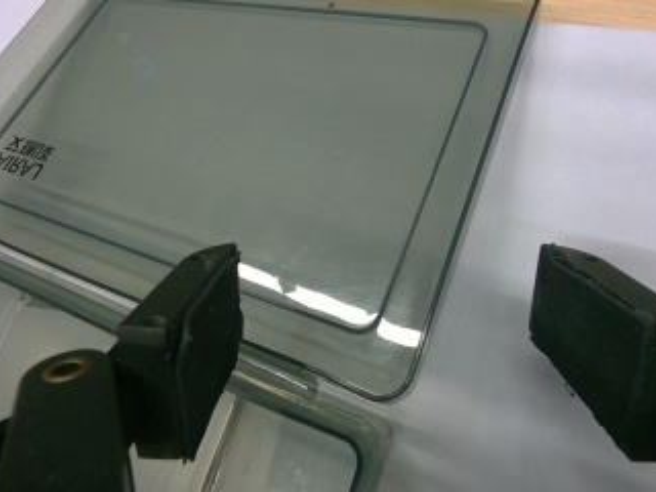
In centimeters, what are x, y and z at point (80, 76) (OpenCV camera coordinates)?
(-10.5, -7.2, 19.3)

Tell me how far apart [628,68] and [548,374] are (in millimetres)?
91

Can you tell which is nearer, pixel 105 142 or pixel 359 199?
pixel 359 199

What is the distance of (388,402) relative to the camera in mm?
123

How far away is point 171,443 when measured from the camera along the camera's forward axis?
0.070 m

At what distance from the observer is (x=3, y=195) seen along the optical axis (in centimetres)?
18.0

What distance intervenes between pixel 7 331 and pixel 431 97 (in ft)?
0.559

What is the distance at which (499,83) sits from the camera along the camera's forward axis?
0.136m

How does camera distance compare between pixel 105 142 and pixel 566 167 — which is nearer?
pixel 566 167

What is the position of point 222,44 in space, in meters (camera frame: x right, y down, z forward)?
(-0.041, -0.078, 0.174)

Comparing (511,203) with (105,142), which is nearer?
(511,203)

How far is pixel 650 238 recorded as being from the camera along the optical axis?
113 mm

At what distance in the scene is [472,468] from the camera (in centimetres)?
11.3

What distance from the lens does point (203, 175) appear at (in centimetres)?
15.6

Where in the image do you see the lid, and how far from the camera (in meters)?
(222, 132), 0.160 meters

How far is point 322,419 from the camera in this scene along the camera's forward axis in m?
0.088

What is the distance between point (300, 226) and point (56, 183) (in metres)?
0.103

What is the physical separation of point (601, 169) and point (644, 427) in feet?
0.259
